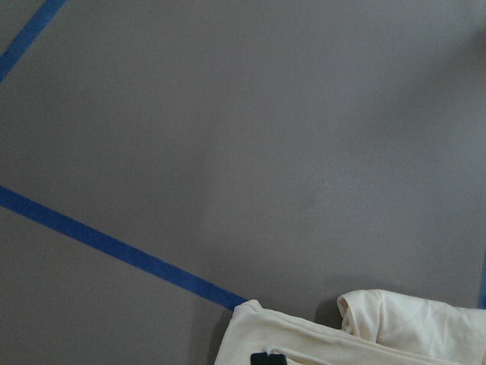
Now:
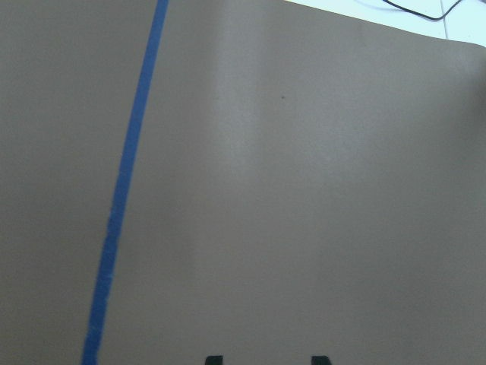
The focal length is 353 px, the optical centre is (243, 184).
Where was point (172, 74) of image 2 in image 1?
out of view
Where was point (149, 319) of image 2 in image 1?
[71, 73]
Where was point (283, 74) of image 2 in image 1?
out of view
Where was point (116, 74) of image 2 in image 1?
out of view
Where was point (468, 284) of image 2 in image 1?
[391, 183]
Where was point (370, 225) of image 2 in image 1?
[319, 95]
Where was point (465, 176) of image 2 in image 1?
[428, 99]
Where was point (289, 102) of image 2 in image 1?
out of view
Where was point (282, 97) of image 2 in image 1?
out of view
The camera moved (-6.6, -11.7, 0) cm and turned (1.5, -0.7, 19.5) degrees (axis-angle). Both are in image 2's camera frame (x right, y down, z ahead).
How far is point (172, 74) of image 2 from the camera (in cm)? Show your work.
Match in image 1: out of view, so can't triangulate
Depth by eye ≈ 30.4 cm
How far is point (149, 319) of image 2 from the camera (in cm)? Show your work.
Match in image 1: (71, 73)
Lens distortion: small
Without the rotation = (71, 73) rotated by (-1.5, 0.7, -19.5) degrees = (52, 146)
Parallax in y = 146 - 319 = -173 px
Pixels from centre = 146 - 184 = -38 px
Depth = (focal length * move down - pixels from centre * move ahead) / parallax = (353 * (-11.7) - (-38) * 0) / (-173) = (-4130.1 - 0) / (-173) = -4130.1 / (-173) = 23.9 cm
